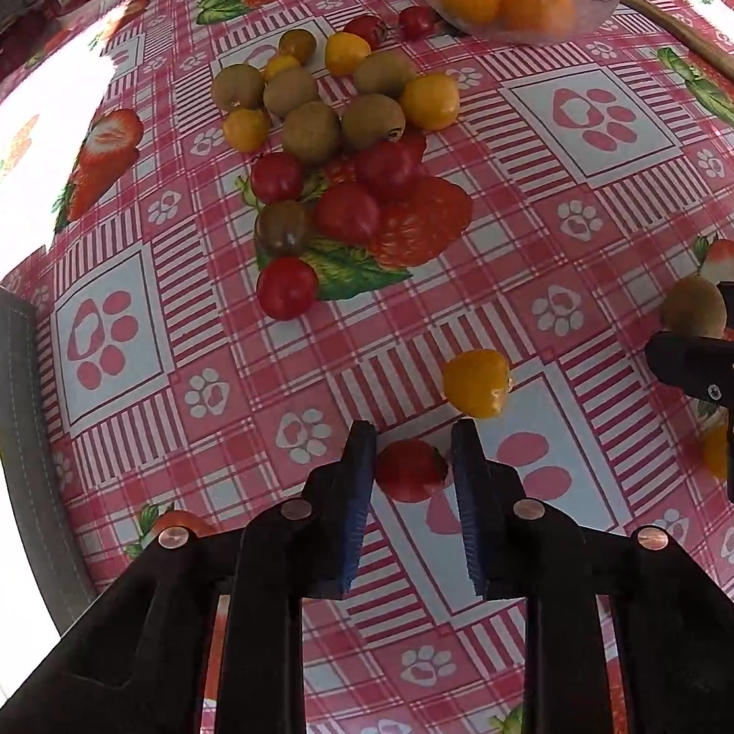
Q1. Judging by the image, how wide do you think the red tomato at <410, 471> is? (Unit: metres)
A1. approx. 0.020 metres

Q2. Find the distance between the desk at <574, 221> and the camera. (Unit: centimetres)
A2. approx. 14.7 centimetres

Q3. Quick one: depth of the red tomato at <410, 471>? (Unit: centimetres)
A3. approx. 11.0 centimetres

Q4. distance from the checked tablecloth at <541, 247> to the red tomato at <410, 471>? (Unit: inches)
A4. approx. 3.6 inches

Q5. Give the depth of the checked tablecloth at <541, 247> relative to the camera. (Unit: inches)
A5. approx. 5.7 inches

